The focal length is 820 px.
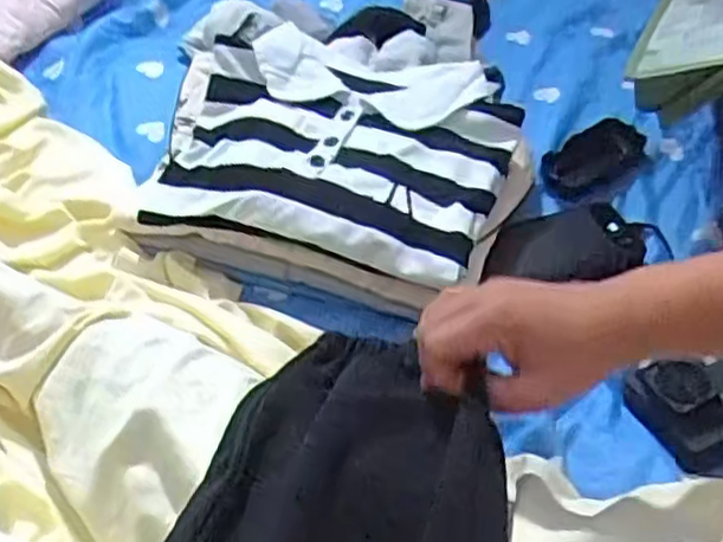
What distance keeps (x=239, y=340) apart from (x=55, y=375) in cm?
13.1

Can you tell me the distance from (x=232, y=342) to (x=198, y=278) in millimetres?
75

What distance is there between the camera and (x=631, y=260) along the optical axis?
0.731 m

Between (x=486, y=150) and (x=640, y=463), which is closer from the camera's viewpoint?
(x=640, y=463)

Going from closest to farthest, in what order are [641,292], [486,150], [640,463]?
1. [641,292]
2. [640,463]
3. [486,150]

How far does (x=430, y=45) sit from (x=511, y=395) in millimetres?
521

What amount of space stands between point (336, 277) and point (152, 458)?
214 mm

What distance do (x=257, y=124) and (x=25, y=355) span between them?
0.264 meters

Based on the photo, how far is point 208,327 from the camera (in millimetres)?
609

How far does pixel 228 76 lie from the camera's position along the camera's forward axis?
0.749m

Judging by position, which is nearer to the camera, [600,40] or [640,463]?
[640,463]

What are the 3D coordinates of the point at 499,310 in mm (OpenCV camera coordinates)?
(72, 21, 427)

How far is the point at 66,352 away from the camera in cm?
57.9

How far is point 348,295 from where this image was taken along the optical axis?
2.179 feet

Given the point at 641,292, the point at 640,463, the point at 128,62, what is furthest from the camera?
the point at 128,62

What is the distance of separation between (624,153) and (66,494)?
602 mm

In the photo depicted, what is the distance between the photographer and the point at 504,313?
426 mm

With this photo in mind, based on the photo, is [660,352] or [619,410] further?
[619,410]

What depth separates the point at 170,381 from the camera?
0.527 meters

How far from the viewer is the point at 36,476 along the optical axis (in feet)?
1.783

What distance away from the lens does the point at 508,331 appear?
1.407 feet

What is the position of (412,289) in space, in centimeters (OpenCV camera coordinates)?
(4.0, 1.4, 63.7)

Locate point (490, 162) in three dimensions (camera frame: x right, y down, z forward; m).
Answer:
(0.110, -0.093, 0.700)
